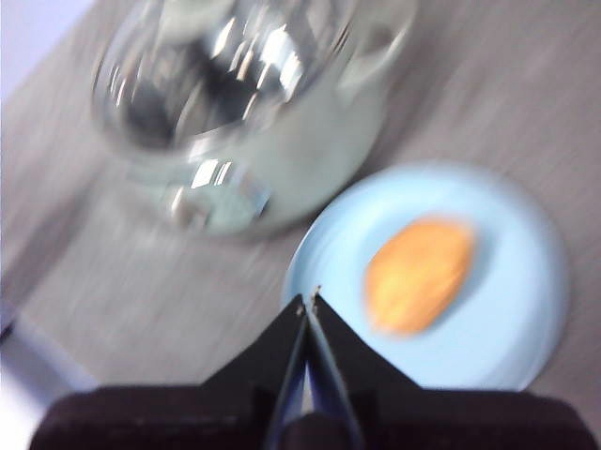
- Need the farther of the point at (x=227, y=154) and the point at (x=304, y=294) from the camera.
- the point at (x=304, y=294)
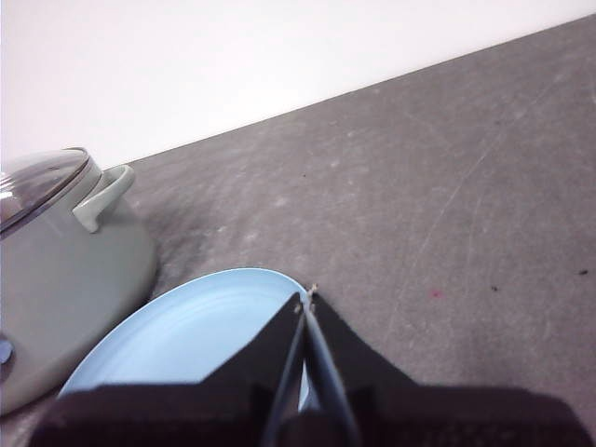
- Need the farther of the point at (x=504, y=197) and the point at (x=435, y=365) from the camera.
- the point at (x=504, y=197)
